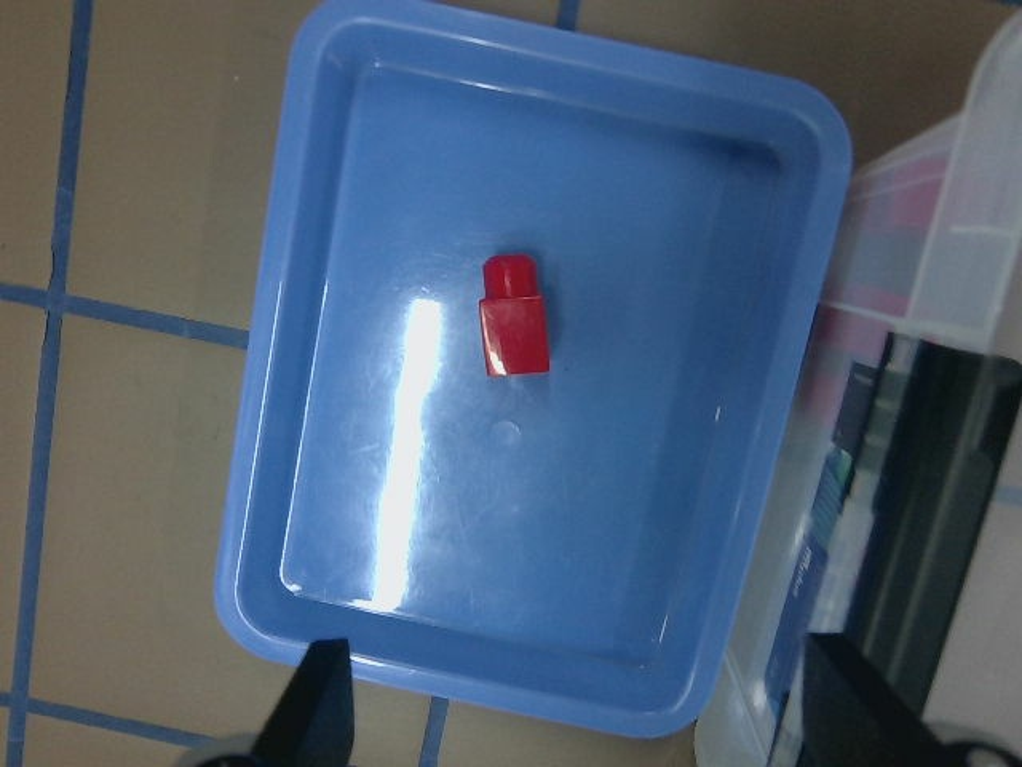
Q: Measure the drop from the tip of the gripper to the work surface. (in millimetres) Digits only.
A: 235
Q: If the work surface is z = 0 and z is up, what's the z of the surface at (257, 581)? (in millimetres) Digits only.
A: 18
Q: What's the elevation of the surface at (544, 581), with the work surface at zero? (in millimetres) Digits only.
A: 0
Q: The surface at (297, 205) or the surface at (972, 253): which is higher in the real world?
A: surface at (972, 253)
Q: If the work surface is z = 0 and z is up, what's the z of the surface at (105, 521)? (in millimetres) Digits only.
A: 0
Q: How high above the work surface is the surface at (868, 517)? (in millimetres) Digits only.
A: 164
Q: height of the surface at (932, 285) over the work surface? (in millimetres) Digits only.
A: 158
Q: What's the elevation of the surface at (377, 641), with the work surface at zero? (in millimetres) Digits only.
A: 16
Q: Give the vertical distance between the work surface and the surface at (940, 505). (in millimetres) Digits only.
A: 180
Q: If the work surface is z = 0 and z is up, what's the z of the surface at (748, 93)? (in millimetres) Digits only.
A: 27
